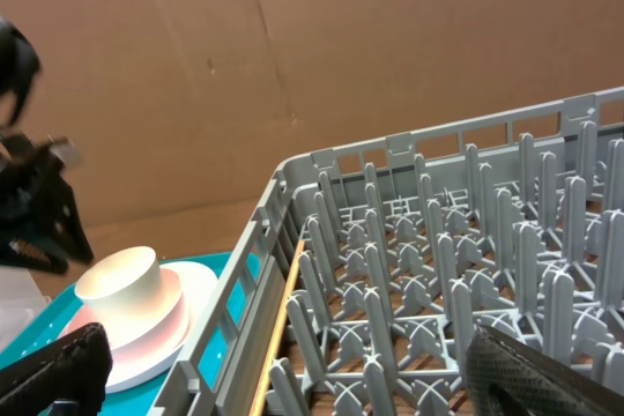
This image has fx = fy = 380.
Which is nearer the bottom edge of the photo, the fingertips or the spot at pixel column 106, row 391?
the spot at pixel column 106, row 391
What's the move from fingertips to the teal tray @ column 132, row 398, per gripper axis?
left 137 mm, down 218 mm, forward 155 mm
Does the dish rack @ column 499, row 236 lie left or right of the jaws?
right
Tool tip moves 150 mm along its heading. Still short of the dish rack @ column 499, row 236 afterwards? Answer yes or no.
yes
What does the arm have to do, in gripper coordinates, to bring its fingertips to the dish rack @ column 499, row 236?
right 183 mm, down 86 mm, forward 212 mm
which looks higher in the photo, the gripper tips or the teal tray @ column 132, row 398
the gripper tips
